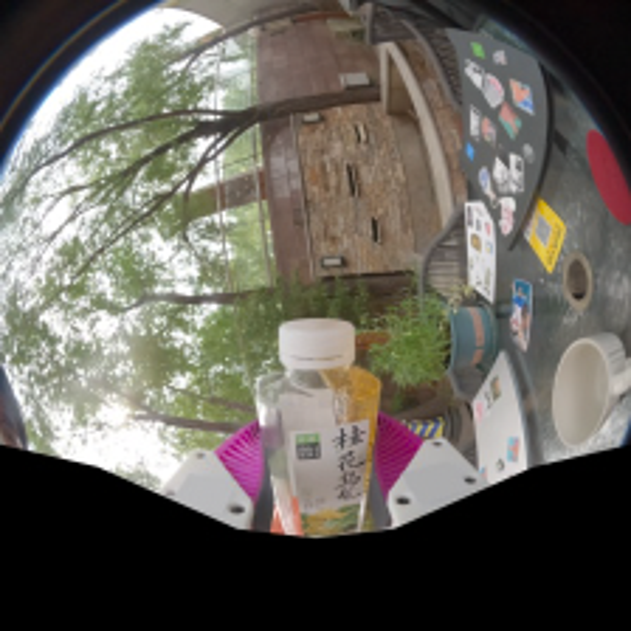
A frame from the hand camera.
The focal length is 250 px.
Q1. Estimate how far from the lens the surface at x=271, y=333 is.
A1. 3.0 m.

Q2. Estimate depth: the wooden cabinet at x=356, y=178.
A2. 2.9 m.

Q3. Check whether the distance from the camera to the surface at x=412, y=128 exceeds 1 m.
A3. Yes.

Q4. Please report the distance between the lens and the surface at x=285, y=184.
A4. 3.1 m.

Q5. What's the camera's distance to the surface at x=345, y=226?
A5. 3.1 m.

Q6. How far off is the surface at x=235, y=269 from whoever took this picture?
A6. 3.2 m.

